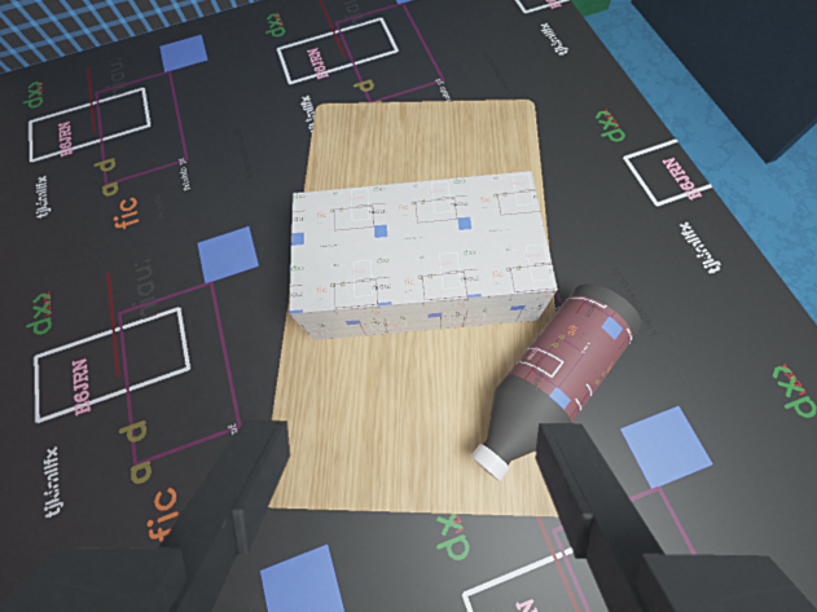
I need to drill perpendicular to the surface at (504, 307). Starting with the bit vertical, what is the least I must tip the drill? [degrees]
about 90°

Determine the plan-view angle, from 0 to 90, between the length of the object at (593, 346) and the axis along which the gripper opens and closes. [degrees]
about 50°

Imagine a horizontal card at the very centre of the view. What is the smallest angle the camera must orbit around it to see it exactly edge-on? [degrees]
about 69°

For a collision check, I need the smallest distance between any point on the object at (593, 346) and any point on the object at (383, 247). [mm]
about 10 mm

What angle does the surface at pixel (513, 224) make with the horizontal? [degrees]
about 0°

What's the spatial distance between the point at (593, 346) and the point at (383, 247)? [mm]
about 196 mm

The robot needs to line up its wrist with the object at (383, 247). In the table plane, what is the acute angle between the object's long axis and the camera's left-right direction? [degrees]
about 4°

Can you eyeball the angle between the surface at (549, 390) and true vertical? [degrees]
about 89°

